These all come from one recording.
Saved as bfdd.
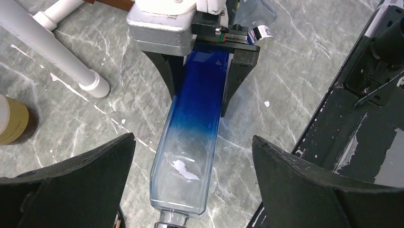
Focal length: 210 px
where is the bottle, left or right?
left
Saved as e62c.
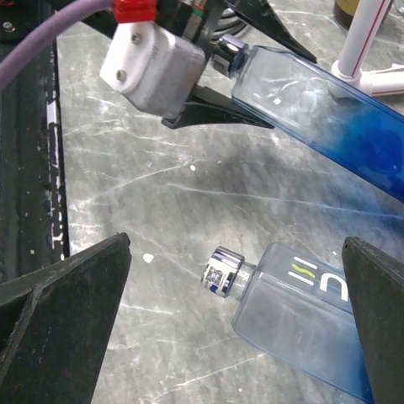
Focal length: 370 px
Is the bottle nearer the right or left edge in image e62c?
right
